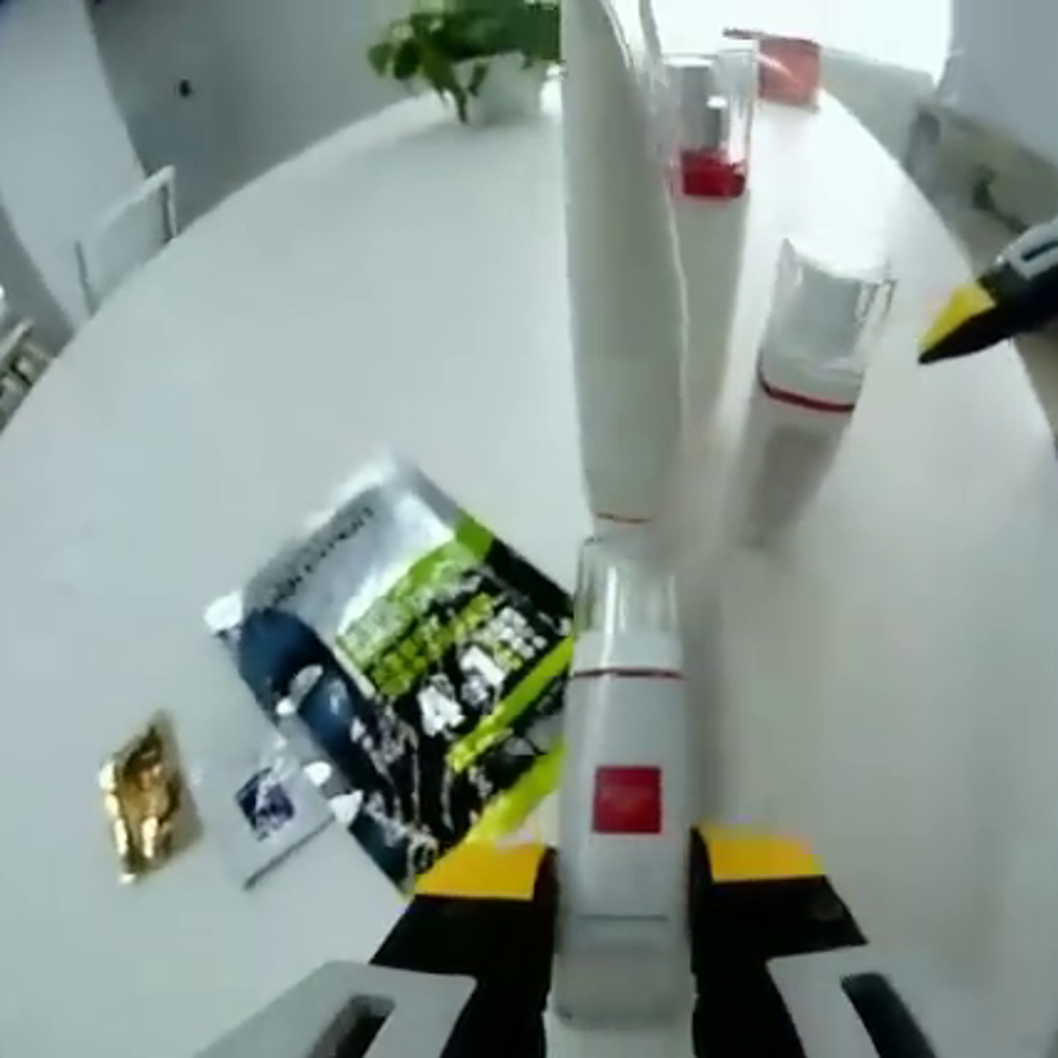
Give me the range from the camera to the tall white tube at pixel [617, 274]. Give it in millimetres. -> About 88 millimetres
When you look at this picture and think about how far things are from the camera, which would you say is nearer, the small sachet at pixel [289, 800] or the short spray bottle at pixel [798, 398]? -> The short spray bottle
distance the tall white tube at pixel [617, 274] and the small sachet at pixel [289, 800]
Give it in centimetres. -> About 19.6 centimetres
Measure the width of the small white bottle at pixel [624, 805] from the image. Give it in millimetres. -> About 28 millimetres
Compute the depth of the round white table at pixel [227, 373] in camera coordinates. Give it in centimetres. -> About 29.4 centimetres
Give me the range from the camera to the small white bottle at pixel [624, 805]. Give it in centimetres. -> About 10.2 centimetres
